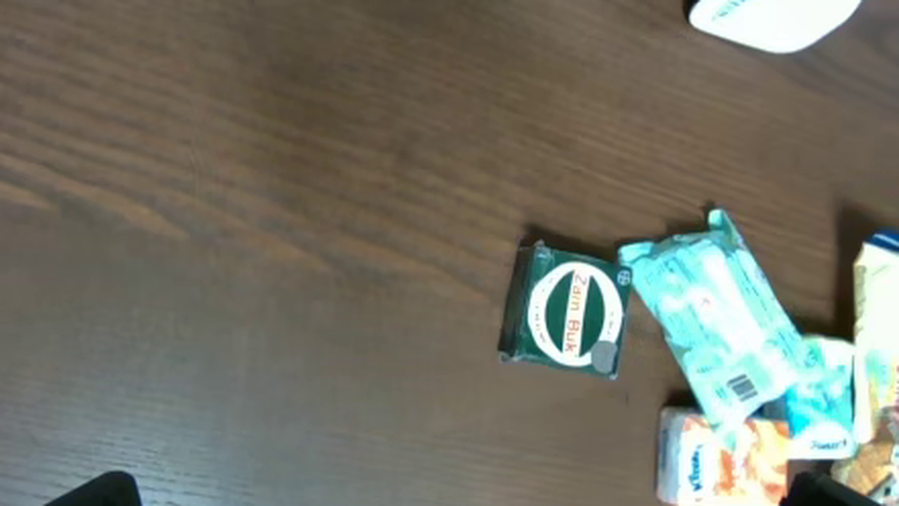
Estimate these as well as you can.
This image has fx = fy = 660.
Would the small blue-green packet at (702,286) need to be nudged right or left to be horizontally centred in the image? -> left
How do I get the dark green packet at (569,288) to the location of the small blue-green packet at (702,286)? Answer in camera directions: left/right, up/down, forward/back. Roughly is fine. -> 78 millimeters to the right, 1 millimeter up, 16 millimeters forward
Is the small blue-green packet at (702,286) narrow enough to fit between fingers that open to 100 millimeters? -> yes
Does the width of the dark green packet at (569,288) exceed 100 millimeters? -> no
